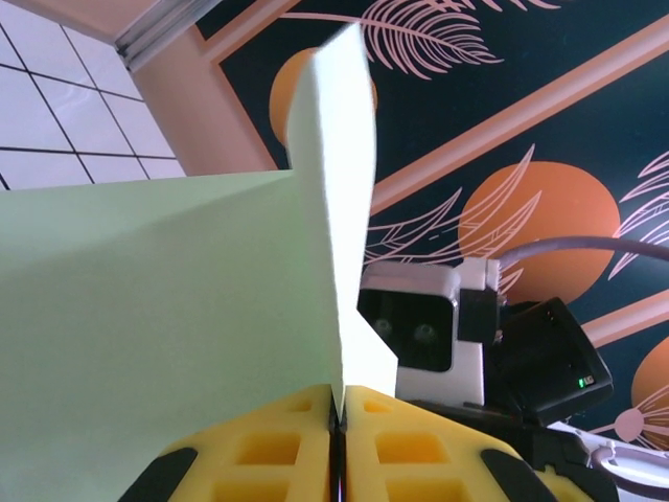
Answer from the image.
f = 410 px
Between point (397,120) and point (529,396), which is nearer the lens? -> Point (529,396) is nearer the lens.
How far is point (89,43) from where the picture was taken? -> About 578 mm from the camera.
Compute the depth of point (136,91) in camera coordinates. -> 626 mm, roughly.
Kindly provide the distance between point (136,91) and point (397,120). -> Straight line: 404 mm.
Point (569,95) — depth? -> Somewhere near 585 mm.
